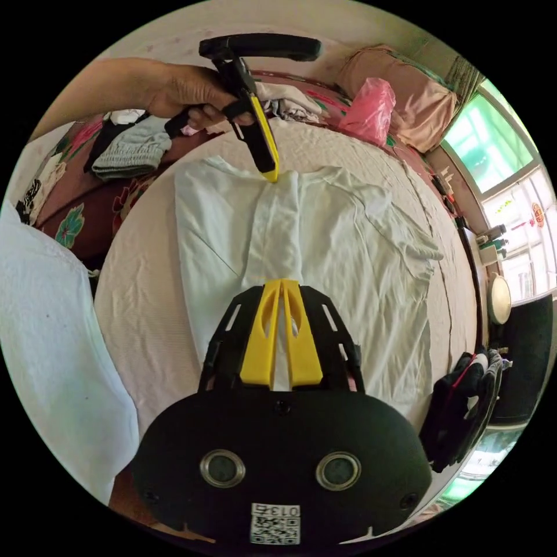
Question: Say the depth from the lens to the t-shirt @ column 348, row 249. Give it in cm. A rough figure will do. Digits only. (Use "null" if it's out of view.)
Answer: 23

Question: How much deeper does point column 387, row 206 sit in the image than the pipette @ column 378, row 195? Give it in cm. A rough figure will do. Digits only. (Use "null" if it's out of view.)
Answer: null

